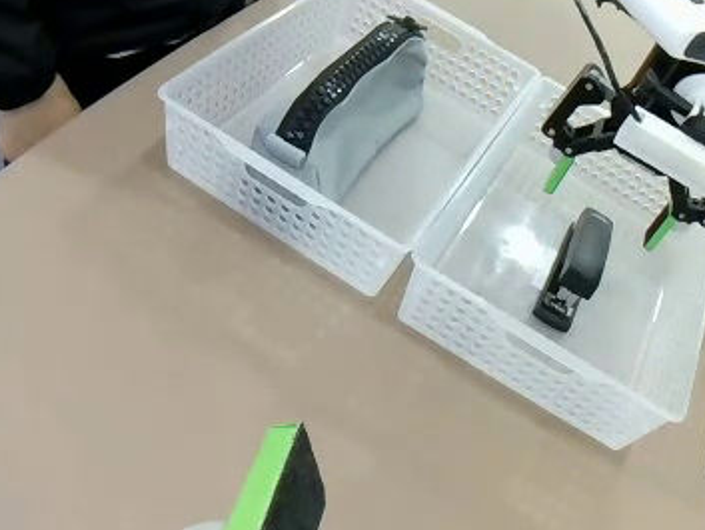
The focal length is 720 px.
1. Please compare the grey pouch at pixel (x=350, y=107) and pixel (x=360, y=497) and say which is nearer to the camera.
pixel (x=360, y=497)
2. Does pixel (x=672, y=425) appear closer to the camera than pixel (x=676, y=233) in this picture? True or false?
true
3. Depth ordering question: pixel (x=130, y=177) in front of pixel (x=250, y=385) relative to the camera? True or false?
false
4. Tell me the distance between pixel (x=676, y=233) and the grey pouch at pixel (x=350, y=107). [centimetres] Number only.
35.8
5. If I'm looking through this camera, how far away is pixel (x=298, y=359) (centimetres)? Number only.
48.4
